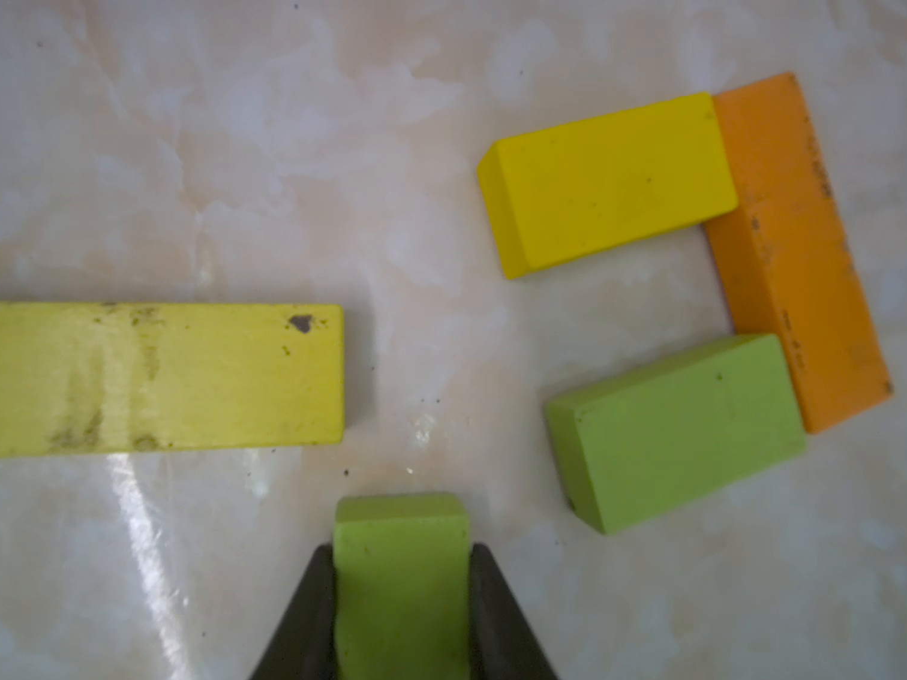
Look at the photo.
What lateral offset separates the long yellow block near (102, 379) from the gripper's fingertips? 6.2 cm left
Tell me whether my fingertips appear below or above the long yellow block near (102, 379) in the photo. below
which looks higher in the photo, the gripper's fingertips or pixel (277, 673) the gripper's fingertips
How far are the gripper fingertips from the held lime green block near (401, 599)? 1.2 cm
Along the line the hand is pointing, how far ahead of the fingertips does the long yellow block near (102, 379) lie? 0.6 cm
